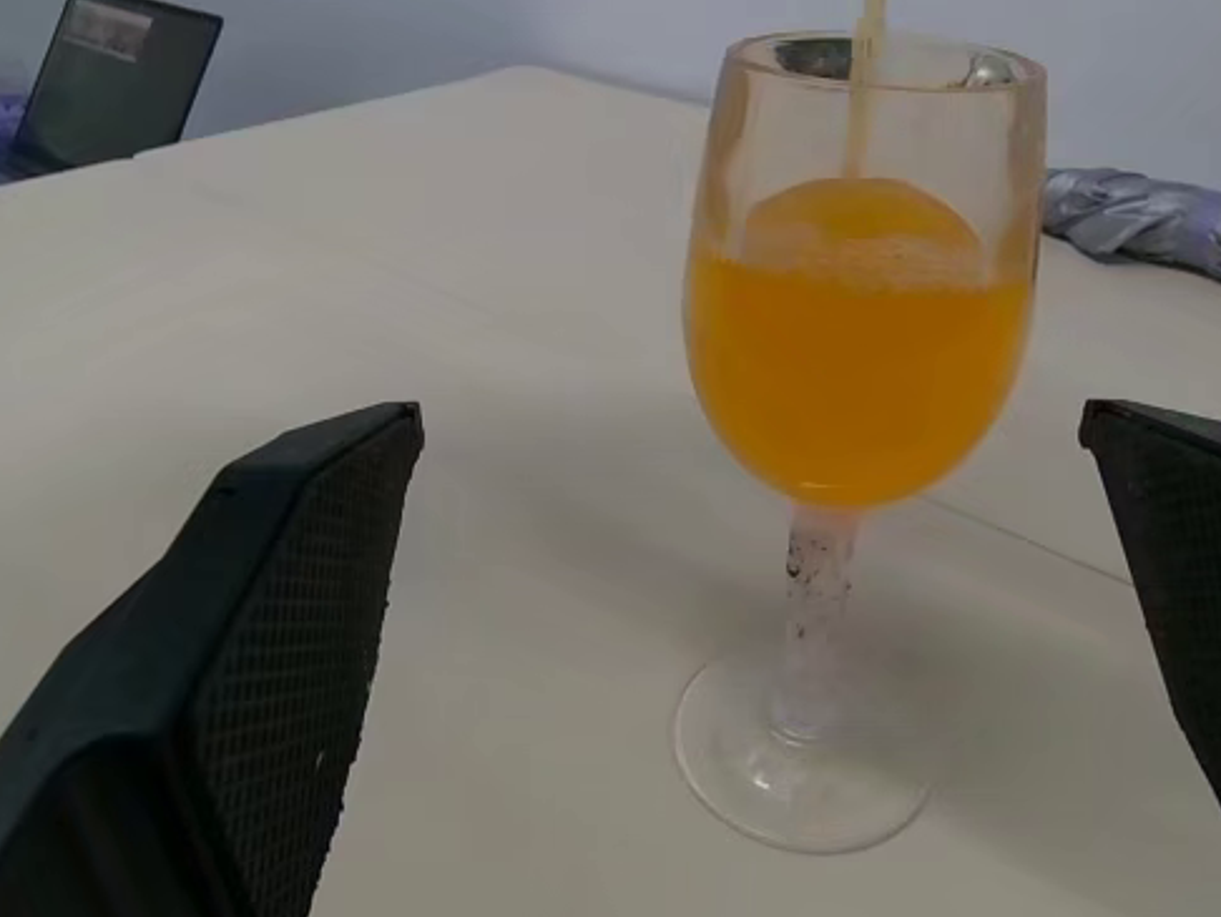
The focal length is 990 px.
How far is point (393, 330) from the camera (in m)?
0.462
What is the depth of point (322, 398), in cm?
40.5
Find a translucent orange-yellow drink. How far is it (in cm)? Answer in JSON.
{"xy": [857, 337], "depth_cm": 18.2}
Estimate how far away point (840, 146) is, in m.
0.173
